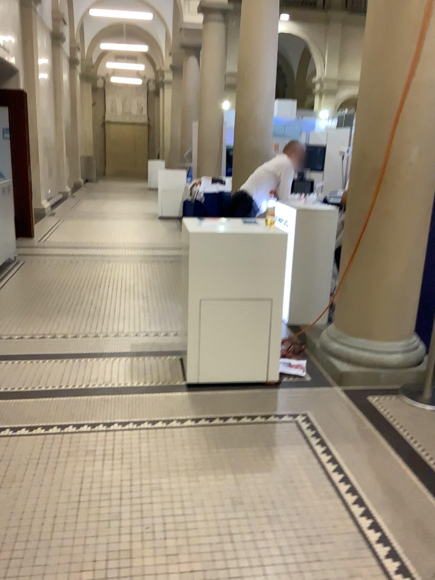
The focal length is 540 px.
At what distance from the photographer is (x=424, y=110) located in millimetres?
3210

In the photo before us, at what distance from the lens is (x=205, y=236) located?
10.4 ft

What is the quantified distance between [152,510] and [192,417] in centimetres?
83

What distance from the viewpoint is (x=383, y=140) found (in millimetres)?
3239

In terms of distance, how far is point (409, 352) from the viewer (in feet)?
11.9

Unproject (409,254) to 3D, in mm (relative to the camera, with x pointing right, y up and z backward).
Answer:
(1230, 230, -3452)

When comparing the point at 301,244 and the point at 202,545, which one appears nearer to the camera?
the point at 202,545

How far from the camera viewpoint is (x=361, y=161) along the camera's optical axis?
334cm

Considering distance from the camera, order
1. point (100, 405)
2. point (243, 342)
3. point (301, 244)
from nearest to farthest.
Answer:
point (100, 405)
point (243, 342)
point (301, 244)

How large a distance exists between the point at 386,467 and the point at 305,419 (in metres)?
0.55

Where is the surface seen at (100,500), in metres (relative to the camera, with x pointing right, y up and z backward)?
(-0.50, -0.89, -2.27)

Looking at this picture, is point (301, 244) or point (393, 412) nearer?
point (393, 412)

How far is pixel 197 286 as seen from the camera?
3.21m

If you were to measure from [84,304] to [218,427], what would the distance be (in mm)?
2449

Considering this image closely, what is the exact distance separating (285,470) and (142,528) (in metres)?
0.76

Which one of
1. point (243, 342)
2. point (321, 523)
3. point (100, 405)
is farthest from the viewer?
point (243, 342)

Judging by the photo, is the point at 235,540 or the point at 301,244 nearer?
the point at 235,540

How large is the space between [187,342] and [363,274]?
48.1 inches

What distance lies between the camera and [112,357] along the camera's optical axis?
380 centimetres

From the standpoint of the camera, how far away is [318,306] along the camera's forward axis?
4594mm

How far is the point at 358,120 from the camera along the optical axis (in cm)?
331

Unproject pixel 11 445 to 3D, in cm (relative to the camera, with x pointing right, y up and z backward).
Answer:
(-102, -77, -267)

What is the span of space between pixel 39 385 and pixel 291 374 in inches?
66.4
